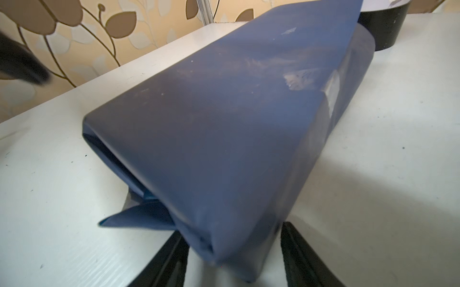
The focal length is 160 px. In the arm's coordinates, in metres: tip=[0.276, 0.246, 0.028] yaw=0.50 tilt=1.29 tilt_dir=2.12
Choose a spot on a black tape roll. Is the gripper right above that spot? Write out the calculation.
Black tape roll: at (382, 22)
Spot straight below the gripper: (238, 243)
Error right in the image ≈ 0.208 m
Error up in the image ≈ 0.225 m
Image right, in the arm's axes = (cos(yaw), sin(yaw)) = (cos(0.50), sin(0.50)) = (0.878, 0.479)
Image up, in the arm's axes = (-sin(yaw), cos(yaw)) = (-0.479, 0.878)
Move = error right × image right + error up × image up = 0.208 × (0.878, 0.479) + 0.225 × (-0.479, 0.878) = (0.075, 0.297) m
Goal = tip + move = (0.276, 0.246) + (0.075, 0.297) = (0.351, 0.543) m
Distance to move = √(0.075² + 0.297²) = 0.306 m
Lined up (within 0.02 m)? 0.306 ≥ 0.02, so no
